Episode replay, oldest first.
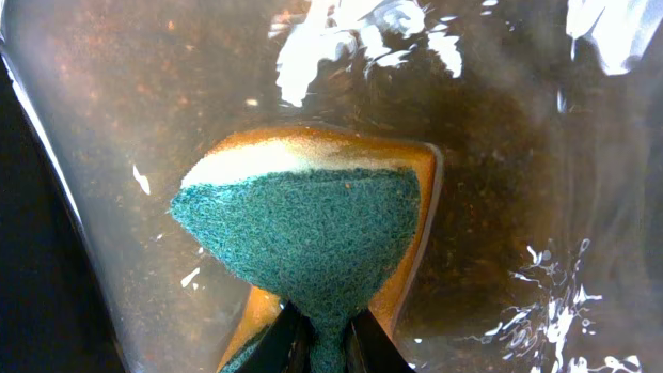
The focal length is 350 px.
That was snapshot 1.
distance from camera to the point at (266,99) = 9.0 centimeters
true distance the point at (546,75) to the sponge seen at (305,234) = 6.4 centimeters
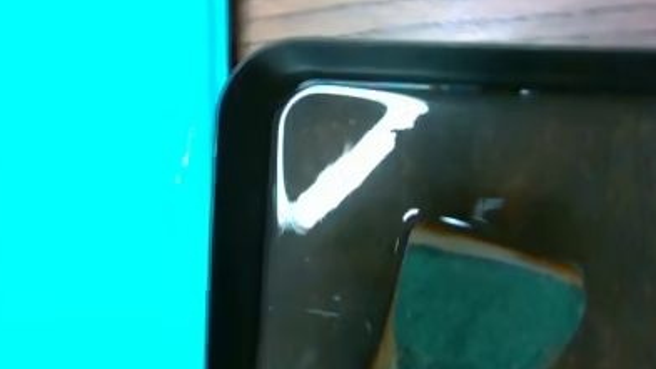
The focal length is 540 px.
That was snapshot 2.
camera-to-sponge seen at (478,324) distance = 17.5 centimeters
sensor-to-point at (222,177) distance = 18.1 centimeters
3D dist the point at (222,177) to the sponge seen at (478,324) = 9.5 centimeters
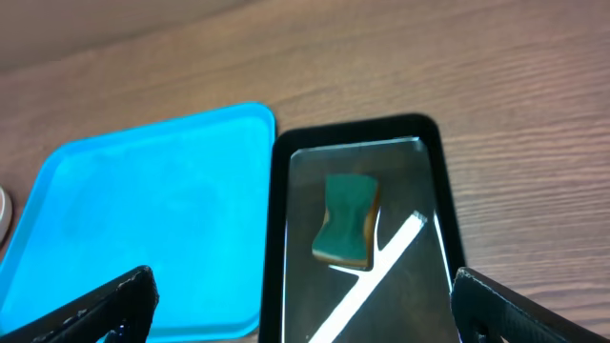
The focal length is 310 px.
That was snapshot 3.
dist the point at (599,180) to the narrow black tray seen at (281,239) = 32.4 centimeters
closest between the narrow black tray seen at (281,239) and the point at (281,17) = The narrow black tray seen at (281,239)
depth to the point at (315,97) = 44.5 centimeters
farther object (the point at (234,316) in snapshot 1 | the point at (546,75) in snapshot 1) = The point at (234,316) in snapshot 1
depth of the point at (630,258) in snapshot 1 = 8.3 centimeters
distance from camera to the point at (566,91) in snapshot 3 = 34.8 centimeters
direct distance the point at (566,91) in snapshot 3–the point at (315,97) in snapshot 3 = 29.7 centimeters
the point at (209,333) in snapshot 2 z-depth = 18.7 centimeters
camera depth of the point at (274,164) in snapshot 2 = 20.9 centimeters
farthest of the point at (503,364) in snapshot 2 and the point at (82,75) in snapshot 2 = The point at (82,75) in snapshot 2
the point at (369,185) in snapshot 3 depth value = 32.9 centimeters
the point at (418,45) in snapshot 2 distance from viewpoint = 16.1 centimeters
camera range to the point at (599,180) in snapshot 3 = 29.8 centimeters
